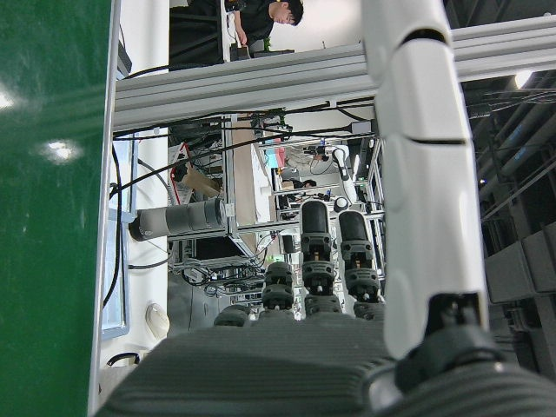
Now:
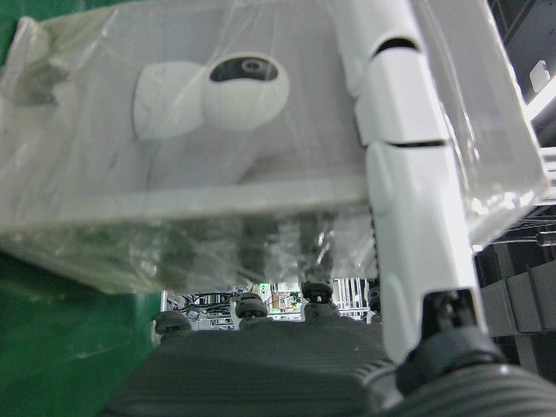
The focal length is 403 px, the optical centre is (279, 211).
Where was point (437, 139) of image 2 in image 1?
moved
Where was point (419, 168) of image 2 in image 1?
moved
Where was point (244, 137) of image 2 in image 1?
out of view
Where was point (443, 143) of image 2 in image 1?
moved
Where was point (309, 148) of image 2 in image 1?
out of view
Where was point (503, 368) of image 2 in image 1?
on the gripper
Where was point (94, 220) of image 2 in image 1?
out of view
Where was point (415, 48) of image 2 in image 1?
moved
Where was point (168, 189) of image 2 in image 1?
out of view
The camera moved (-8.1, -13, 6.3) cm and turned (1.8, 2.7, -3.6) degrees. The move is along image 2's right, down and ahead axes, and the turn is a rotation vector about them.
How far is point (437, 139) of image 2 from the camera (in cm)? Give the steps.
Match in image 1: it moved, so can't triangulate
Depth ≈ 11.4 cm
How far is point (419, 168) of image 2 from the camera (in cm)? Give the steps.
Match in image 1: it moved, so can't triangulate
Depth ≈ 11.3 cm
